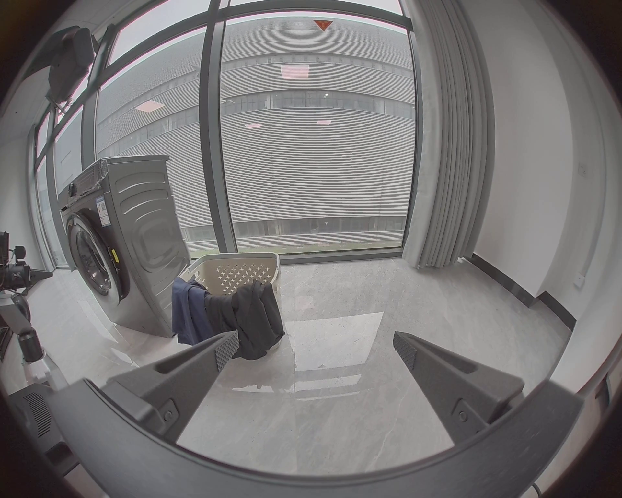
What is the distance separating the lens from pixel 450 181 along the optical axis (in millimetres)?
872

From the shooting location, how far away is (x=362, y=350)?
629mm

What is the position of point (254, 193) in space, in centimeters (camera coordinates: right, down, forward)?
(-40.0, -39.4, 112.8)

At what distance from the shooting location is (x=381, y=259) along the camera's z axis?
4.346ft

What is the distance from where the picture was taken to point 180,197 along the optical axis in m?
1.053

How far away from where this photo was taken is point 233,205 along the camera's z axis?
1147mm

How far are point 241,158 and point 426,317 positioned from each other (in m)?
1.484

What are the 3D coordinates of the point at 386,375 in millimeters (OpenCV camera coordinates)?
(287, 482, 513)

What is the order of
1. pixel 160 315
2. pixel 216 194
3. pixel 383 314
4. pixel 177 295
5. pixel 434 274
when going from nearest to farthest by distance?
pixel 177 295 → pixel 160 315 → pixel 383 314 → pixel 216 194 → pixel 434 274

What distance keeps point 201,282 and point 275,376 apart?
0.497m

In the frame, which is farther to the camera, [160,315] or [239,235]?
[239,235]

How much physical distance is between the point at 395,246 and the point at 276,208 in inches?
41.73

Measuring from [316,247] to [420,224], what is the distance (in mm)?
790

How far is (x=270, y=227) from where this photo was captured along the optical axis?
4.082 ft

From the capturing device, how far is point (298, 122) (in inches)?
37.46

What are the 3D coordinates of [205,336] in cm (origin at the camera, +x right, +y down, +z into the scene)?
(-36.5, 30.4, 48.7)

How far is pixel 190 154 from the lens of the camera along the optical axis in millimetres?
930

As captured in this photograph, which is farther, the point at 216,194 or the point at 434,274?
the point at 434,274

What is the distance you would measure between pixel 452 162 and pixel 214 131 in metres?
1.542

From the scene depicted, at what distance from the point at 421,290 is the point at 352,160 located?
0.995 metres

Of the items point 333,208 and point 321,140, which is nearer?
point 321,140

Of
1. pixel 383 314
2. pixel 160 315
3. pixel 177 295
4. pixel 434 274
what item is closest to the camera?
pixel 177 295

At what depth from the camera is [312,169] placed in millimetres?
1097
